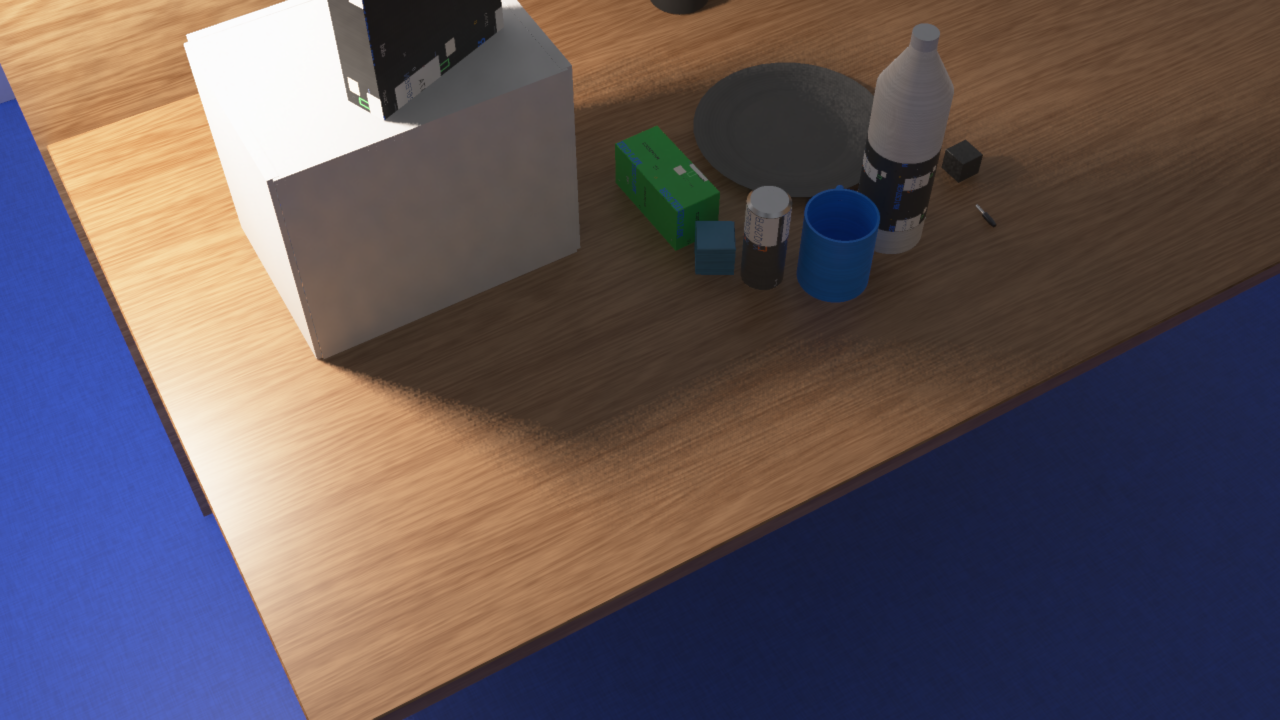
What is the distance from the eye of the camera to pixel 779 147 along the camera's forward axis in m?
1.89

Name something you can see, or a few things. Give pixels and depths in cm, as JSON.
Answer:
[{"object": "bottle", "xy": [906, 140], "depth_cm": 162.2}, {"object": "block", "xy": [962, 161], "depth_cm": 182.6}]

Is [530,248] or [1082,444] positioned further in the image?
[1082,444]

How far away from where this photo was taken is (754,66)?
6.461 feet

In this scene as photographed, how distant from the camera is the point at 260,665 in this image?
2.42m

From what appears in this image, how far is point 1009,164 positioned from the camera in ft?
6.14

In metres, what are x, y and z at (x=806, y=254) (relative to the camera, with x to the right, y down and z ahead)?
(0.198, -0.126, 1.689)

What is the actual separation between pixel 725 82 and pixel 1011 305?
0.51 metres

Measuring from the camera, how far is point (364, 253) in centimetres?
157.8

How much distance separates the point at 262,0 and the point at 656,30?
21.57 inches

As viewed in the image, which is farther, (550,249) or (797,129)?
(797,129)

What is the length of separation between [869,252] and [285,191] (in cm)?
67.3

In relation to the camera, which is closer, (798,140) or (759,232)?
(759,232)

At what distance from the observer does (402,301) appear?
1667 mm

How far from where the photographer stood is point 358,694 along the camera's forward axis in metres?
1.40

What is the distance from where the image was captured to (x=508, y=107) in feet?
5.04

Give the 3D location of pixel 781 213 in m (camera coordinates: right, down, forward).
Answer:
(0.163, -0.169, 1.631)

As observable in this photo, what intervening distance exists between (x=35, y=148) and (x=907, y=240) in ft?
7.42
